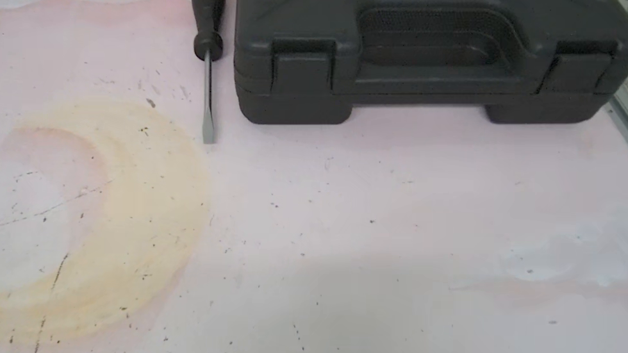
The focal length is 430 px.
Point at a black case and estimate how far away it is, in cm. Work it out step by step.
Location: (427, 2)
Endpoints: (237, 3), (625, 9)
Span in the image = sqrt((625 - 237)^2 + (9 - 3)^2) = 388 px
Real span ≈ 22.2 cm
Depth = focal length * real span / span in the image = 430 * 22.2 / 388 = 24.6 cm
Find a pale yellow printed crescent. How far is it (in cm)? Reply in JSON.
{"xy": [106, 215], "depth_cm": 24.1}
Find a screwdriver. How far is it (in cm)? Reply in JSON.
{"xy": [209, 23], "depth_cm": 30.8}
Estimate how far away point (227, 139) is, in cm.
27.2
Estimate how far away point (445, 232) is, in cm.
23.9
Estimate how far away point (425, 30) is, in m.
0.25
